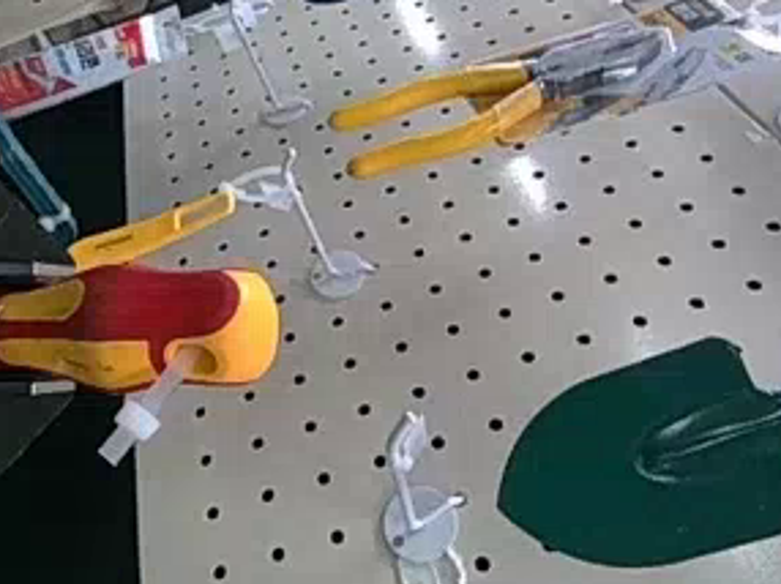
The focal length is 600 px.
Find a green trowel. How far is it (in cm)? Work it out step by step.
Position in the image: (654, 476)
Endpoints: (666, 353), (722, 550)
Span in pixels = √((722 − 666)² + (550 − 353)²) = 205 px
Real span ≈ 6.2 cm
Depth = focal length × real span / span in pixels = 600 × 6.2 / 205 = 18.1 cm
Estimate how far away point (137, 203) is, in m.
0.446
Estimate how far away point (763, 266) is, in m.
0.298
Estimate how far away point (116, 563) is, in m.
0.301
